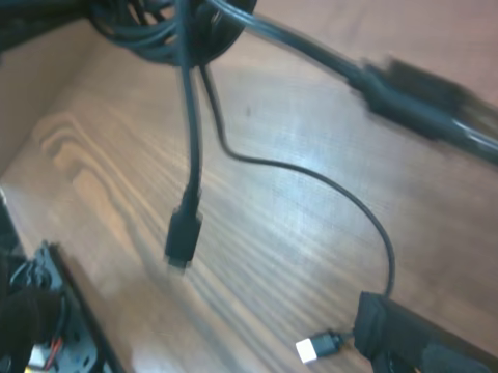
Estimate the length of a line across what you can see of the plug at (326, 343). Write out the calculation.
Actual size ≈ 3.4 cm
Edge pixels: (299, 353), (344, 338)
Size in pixels = √((344 - 299)² + (353 - 338)²) = 47 px
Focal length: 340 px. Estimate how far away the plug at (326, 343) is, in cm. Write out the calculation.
Depth = focal length · actual size / size in pixels = 340 · 3.4 / 47 = 24.6 cm
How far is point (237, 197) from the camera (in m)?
0.34
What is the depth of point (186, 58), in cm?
10.2
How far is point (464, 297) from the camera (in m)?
0.20
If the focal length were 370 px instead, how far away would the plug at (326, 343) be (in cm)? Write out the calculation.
Depth = focal length · actual size / size in pixels = 370 · 3.4 / 47 = 26.8 cm
